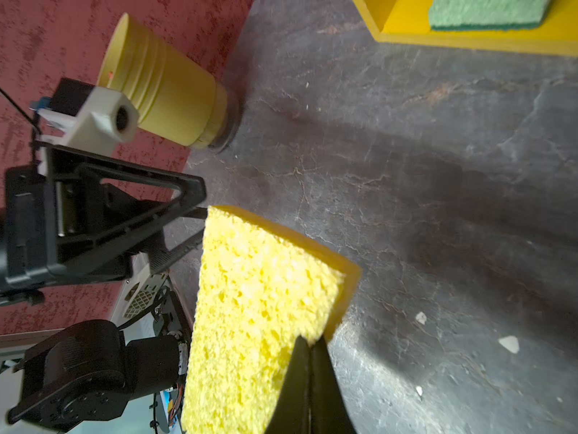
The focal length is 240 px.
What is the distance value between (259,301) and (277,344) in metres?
0.017

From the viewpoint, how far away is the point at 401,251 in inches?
7.30

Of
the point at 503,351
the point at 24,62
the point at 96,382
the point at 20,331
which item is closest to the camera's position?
the point at 503,351

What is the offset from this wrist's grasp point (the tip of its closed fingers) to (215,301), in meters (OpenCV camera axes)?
(-0.043, -0.008, 0.033)

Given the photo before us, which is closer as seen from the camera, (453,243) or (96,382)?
(453,243)

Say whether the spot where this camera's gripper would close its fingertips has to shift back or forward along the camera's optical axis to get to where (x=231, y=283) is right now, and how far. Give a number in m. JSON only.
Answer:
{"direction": "forward", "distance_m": 0.025}

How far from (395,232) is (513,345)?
93 millimetres

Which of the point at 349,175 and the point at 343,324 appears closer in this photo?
the point at 343,324

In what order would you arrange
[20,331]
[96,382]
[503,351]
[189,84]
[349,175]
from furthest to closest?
1. [20,331]
2. [189,84]
3. [96,382]
4. [349,175]
5. [503,351]

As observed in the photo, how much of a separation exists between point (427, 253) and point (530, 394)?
0.086 m

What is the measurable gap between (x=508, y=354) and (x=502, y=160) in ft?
0.366

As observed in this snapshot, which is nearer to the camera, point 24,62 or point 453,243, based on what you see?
point 453,243

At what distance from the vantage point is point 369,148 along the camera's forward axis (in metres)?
0.220

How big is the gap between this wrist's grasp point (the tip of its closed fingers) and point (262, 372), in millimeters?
21

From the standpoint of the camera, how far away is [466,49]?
17.6cm

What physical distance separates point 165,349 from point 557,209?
400 millimetres

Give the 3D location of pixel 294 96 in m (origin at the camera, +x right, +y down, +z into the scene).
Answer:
(0.009, -0.142, 0.305)

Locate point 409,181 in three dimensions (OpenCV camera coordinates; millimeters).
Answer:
(98, -27, 190)

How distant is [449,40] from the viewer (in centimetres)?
18.0

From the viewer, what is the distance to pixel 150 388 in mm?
294

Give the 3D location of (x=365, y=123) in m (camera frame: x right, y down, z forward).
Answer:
(0.074, -0.084, 0.228)

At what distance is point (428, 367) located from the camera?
6.33 inches

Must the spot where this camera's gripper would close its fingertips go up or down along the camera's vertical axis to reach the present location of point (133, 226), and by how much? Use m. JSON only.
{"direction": "up", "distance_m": 0.043}

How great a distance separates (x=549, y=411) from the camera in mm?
121

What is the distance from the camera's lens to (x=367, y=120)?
0.226 m

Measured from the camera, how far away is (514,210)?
0.143 metres

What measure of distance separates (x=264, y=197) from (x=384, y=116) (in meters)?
0.164
